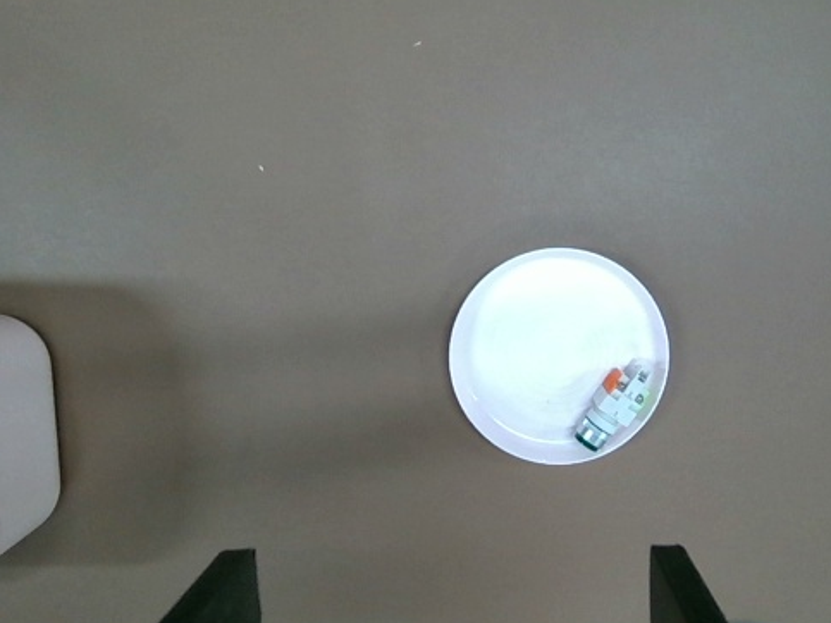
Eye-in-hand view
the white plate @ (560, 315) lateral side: right
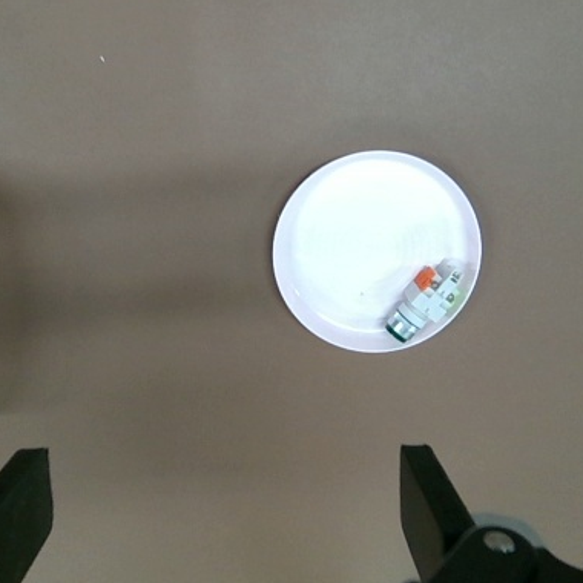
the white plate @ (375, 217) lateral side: right
